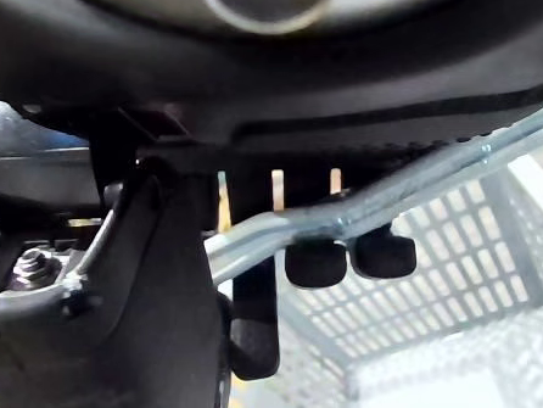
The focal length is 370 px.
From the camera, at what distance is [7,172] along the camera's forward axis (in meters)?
0.057

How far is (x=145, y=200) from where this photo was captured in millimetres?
61

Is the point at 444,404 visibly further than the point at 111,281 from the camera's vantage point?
Yes

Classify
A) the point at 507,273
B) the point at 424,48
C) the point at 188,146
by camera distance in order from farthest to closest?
the point at 507,273 > the point at 188,146 > the point at 424,48

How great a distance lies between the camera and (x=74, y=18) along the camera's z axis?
4.2cm

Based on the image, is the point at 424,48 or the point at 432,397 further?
the point at 432,397

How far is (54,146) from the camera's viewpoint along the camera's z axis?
0.057 meters

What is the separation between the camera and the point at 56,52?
1.76 inches

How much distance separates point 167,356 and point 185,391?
0.012m

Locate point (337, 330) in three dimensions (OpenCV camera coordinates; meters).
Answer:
(0.061, 0.118, 0.346)

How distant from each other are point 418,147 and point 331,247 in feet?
0.137

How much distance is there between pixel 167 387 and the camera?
2.55 inches

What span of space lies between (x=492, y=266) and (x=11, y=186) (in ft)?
1.049

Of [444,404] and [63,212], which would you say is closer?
[63,212]

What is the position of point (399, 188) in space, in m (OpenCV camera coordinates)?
(0.037, -0.004, 0.110)

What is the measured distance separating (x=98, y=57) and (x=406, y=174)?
0.087 metres

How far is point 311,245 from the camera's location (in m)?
0.125

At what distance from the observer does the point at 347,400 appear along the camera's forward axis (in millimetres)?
347

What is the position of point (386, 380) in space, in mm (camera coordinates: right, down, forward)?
(106, 163, 346)

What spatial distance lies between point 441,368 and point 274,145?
33.9 cm

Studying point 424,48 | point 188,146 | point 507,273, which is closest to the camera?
point 424,48

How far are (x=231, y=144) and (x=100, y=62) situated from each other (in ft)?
0.077

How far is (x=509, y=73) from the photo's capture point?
0.052 meters
